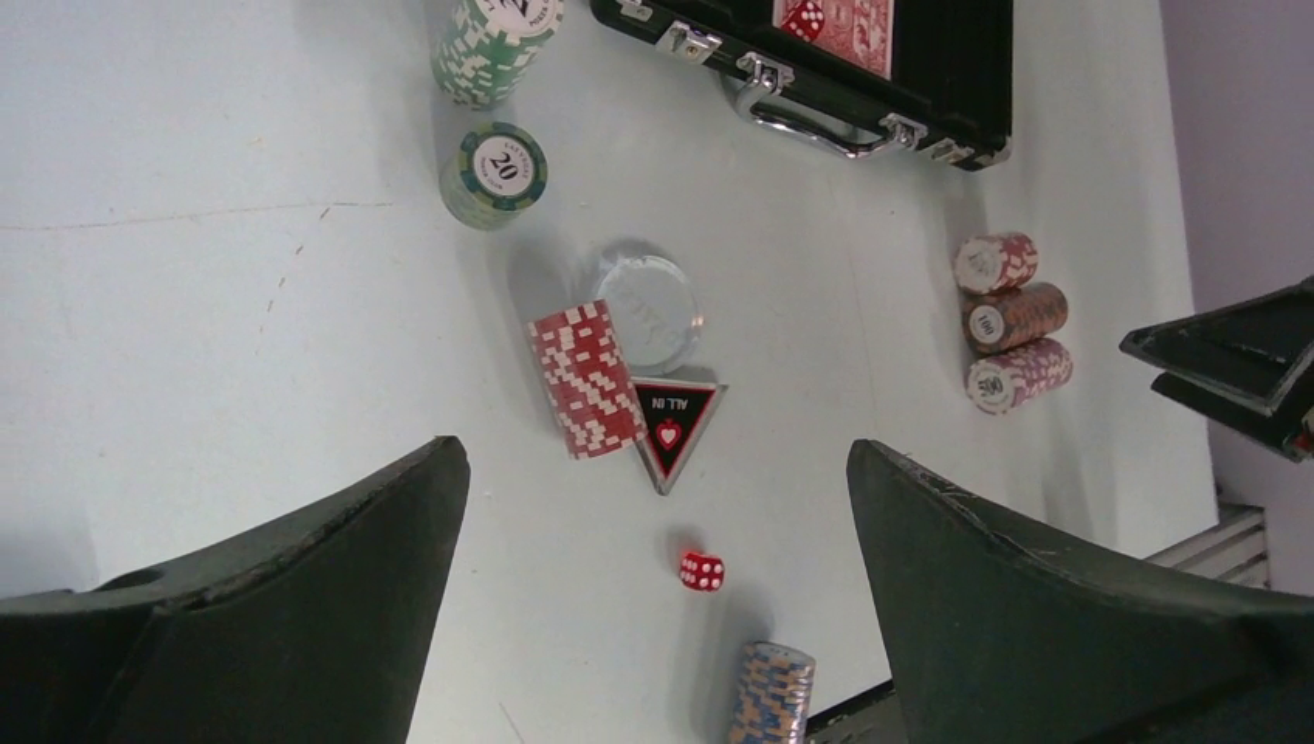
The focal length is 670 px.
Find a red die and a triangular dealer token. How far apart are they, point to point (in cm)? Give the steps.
Red die: pixel (699, 566), depth ≈ 35.3 cm
Triangular dealer token: pixel (677, 402), depth ≈ 35.7 cm
Offset in the image plane ≈ 8.8 cm
Depth offset = 35.7 - 35.3 = 0.4 cm
Straight-line distance = sqrt(offset in the image plane^2 + depth offset^2) = sqrt(8.8^2 + 0.4^2) = 8.8 cm
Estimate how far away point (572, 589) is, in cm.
33.3
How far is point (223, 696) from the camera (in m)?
0.067
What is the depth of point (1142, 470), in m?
0.582
